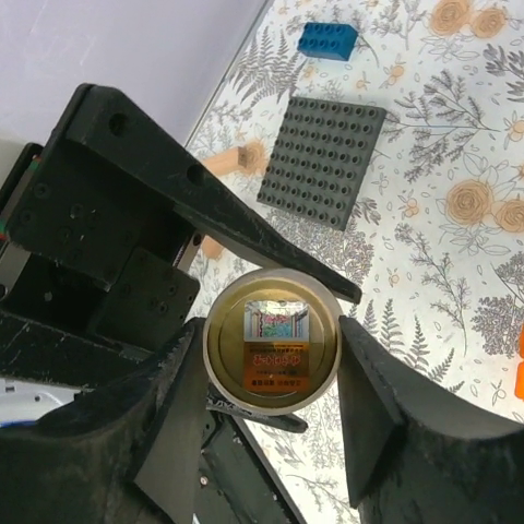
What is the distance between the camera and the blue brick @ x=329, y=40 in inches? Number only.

19.9

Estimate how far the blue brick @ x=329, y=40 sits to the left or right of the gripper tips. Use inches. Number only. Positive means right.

+2.3

